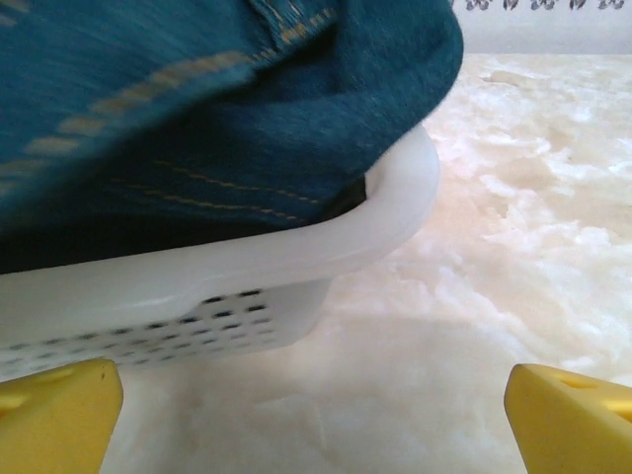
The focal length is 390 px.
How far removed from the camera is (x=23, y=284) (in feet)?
0.250

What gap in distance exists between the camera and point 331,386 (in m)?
0.167

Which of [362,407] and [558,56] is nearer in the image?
[362,407]

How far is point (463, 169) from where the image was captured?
0.870 ft

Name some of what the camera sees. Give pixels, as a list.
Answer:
- dark band [89,242]

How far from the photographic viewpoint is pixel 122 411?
0.536 feet

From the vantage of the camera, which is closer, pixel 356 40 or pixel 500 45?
pixel 356 40

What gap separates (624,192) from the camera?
24.0 centimetres

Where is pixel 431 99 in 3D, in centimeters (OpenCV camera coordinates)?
(2.9, -3.4, 9.2)

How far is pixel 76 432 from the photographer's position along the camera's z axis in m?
0.079

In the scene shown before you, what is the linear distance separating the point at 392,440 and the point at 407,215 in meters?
0.107

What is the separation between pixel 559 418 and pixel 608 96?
0.354 metres

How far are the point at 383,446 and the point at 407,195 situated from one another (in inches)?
4.27

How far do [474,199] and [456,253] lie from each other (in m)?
0.049

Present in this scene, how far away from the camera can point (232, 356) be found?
0.586ft

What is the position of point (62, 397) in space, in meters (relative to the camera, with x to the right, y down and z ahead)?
(-0.048, 0.030, 0.074)

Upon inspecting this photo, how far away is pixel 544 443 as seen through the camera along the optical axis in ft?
0.263

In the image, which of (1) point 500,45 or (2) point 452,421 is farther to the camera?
(1) point 500,45
